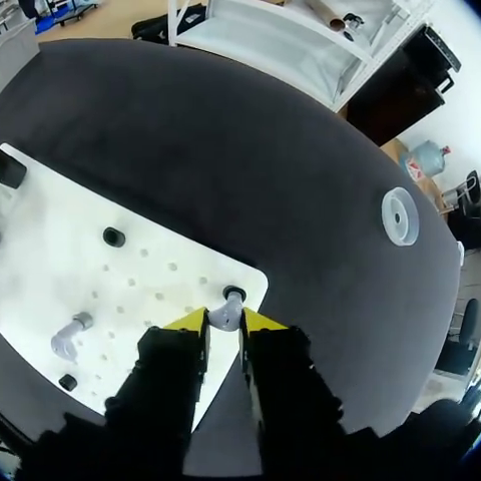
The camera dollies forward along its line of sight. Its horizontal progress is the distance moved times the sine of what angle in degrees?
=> 15 deg
